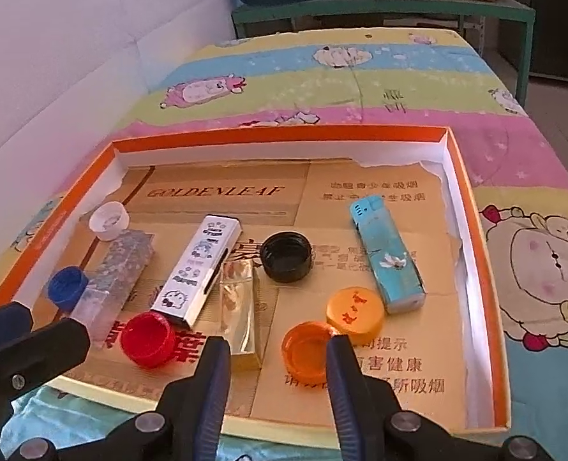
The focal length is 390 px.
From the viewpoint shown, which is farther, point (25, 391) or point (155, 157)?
point (155, 157)

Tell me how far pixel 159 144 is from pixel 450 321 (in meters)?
0.279

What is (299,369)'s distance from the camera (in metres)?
0.180

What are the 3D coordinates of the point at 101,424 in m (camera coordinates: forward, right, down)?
(0.171, -0.096, 0.101)

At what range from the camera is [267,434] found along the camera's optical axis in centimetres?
14.8

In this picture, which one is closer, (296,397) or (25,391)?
(25,391)

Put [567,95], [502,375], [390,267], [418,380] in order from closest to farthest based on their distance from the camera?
[502,375]
[418,380]
[390,267]
[567,95]

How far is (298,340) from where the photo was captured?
7.43 inches

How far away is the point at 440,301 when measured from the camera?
20.1 centimetres

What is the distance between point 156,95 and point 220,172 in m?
0.266

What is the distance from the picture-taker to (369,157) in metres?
0.304

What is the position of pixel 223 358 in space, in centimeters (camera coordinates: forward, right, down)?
(11.0, -1.8, 3.7)

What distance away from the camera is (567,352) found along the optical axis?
0.538 feet

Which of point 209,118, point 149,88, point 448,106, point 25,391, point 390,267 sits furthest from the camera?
point 149,88

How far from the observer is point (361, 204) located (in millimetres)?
248

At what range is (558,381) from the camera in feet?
0.505

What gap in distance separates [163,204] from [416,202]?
0.629 ft

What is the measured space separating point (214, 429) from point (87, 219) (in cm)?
26.4

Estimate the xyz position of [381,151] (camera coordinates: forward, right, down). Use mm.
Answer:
(299, 77, -63)

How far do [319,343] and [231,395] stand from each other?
5.1cm

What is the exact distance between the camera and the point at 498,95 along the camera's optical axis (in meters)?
0.391

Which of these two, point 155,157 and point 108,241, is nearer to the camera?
point 108,241
